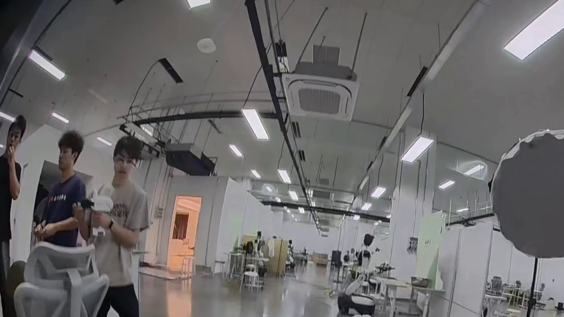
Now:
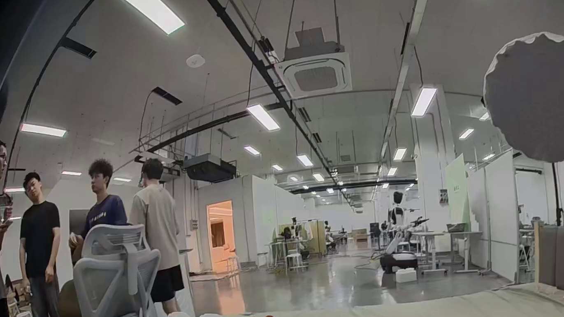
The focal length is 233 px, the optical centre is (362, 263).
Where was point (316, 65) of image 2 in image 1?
[323, 87]
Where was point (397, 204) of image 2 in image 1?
[366, 246]
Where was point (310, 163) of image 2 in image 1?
[289, 179]
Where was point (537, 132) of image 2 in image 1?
[534, 228]
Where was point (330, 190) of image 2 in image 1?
[301, 209]
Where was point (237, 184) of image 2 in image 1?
[212, 183]
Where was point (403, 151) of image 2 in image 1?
[382, 190]
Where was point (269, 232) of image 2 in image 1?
[231, 240]
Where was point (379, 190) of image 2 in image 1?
[349, 219]
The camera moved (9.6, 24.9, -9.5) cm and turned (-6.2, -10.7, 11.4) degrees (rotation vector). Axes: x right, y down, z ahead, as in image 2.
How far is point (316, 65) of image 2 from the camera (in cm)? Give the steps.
In image 1: (323, 87)
Lens distortion: too large to triangulate
Depth ≈ 244.6 cm
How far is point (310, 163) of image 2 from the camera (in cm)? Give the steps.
In image 1: (289, 179)
Lens distortion: too large to triangulate
Depth ≈ 722.8 cm
